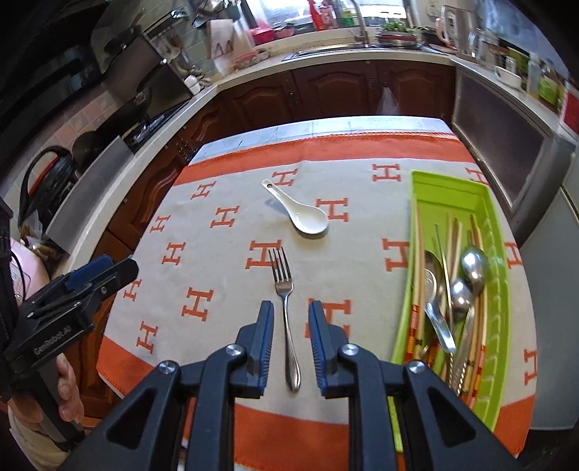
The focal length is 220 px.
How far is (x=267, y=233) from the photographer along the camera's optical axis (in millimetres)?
306

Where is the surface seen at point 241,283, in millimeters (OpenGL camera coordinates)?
(-62, -43, -273)

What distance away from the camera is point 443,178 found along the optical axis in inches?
8.84

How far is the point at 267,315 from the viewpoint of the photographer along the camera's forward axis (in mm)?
107

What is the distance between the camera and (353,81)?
0.72m

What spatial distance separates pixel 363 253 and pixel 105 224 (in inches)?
21.50

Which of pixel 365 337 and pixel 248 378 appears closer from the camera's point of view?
pixel 248 378

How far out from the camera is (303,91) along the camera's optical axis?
79.5 cm

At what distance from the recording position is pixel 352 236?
0.27 metres

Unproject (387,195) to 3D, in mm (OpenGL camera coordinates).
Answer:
(137, 76, -287)

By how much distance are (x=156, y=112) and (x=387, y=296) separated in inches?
50.43

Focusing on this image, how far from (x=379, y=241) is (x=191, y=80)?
1.08m

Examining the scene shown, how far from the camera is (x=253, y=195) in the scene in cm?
36.3

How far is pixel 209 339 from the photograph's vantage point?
0.24m

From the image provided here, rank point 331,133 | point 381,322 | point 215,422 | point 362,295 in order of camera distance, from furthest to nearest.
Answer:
1. point 331,133
2. point 362,295
3. point 381,322
4. point 215,422

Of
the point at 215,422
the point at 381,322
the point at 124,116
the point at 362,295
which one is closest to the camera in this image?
the point at 215,422

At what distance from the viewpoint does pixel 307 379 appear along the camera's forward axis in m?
0.19

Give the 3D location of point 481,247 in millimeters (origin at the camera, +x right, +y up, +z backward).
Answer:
(235, 3, -197)

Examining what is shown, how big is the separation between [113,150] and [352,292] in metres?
0.68

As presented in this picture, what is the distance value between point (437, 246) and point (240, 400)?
0.926ft

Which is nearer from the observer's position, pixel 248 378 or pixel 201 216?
pixel 248 378

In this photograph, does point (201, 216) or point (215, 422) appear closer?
point (215, 422)

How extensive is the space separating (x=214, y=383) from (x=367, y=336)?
17.7 cm
